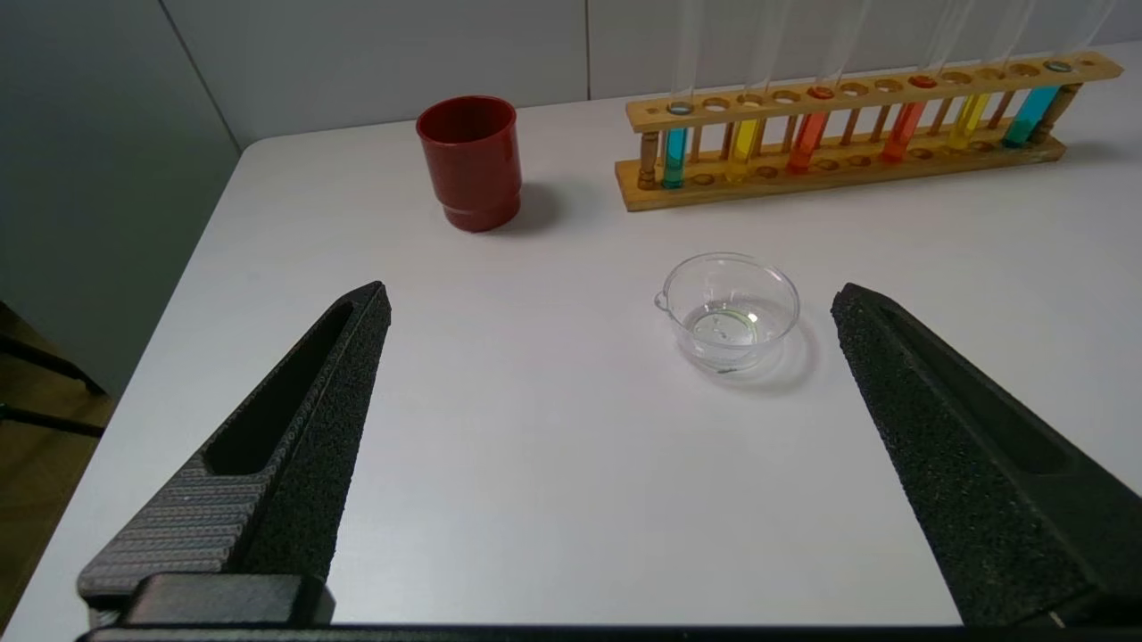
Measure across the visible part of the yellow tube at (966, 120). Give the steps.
Actual size ≈ 5.3 cm
Endpoints: (954, 148), (979, 94)
Apparent size = √((979 − 954)² + (148 − 94)²) = 60 px
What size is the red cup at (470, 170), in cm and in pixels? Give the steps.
Actual size ≈ 11.7 cm
Endpoints: (463, 96), (476, 231)
Apparent size = √((476 − 463)² + (231 − 96)²) = 136 px
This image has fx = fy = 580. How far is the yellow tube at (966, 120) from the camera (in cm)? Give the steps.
Distance from the camera = focal length × actual size ÷ apparent size = 580 × 5.3 ÷ 60 = 51.2 cm
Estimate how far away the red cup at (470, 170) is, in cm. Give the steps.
Distance from the camera = focal length × actual size ÷ apparent size = 580 × 11.7 ÷ 136 = 49.9 cm
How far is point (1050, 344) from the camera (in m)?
0.391
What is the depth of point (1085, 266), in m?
0.439
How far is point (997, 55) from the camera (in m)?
0.666
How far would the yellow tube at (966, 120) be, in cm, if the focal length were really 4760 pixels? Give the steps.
Distance from the camera = focal length × actual size ÷ apparent size = 4760 × 5.3 ÷ 60 = 420.5 cm
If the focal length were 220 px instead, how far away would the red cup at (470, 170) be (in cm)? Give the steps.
Distance from the camera = focal length × actual size ÷ apparent size = 220 × 11.7 ÷ 136 = 18.9 cm
